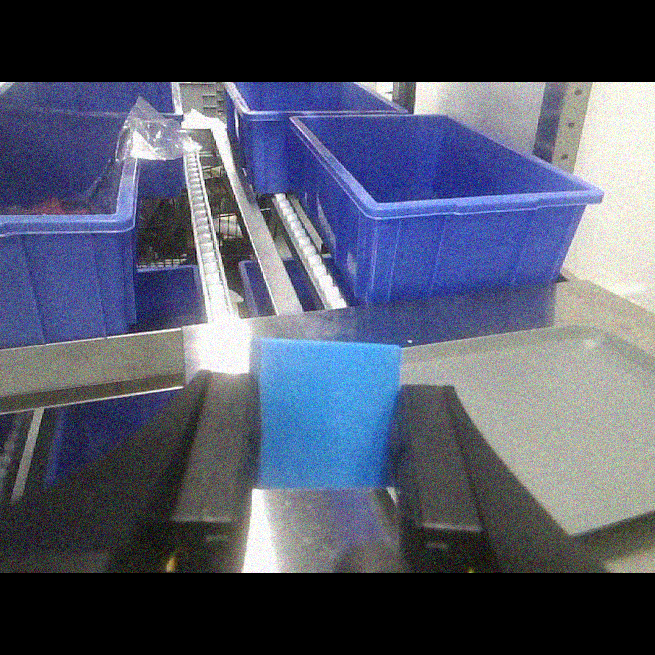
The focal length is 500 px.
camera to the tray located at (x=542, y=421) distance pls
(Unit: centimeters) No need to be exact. 47
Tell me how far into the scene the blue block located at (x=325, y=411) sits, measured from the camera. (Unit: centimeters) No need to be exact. 12
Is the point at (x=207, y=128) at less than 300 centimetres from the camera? yes
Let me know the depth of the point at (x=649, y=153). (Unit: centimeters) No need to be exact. 97
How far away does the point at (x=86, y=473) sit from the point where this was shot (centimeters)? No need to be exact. 8
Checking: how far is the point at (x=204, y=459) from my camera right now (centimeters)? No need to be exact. 9
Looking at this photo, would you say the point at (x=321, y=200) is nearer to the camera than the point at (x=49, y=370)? no
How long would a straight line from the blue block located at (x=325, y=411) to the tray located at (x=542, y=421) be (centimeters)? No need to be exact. 42
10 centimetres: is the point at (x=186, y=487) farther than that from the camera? no
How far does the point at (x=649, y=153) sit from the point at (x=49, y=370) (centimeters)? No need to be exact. 109
